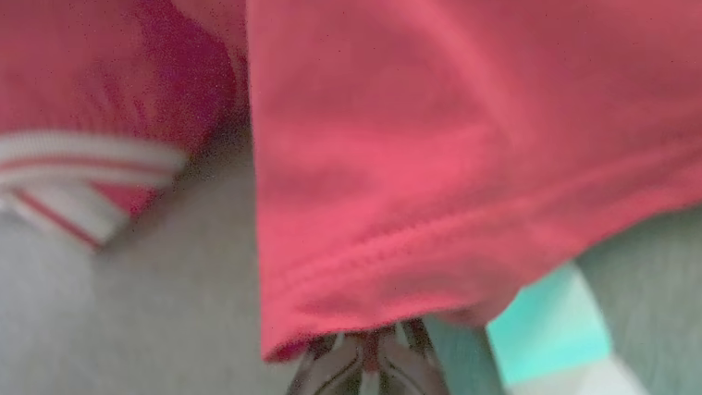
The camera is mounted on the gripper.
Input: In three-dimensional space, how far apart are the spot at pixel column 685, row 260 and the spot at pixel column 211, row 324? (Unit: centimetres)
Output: About 13.5 cm, straight-line.
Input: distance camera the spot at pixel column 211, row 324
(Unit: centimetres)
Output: Depth: 14.3 cm.
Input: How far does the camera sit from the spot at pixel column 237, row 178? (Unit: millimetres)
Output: The camera is 191 mm from the spot at pixel column 237, row 178.
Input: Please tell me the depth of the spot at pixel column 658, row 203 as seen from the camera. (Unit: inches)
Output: The depth is 4.6 in.
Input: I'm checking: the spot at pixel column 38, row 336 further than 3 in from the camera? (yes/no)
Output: yes
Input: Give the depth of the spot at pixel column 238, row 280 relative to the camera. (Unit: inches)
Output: I'd say 6.0 in.
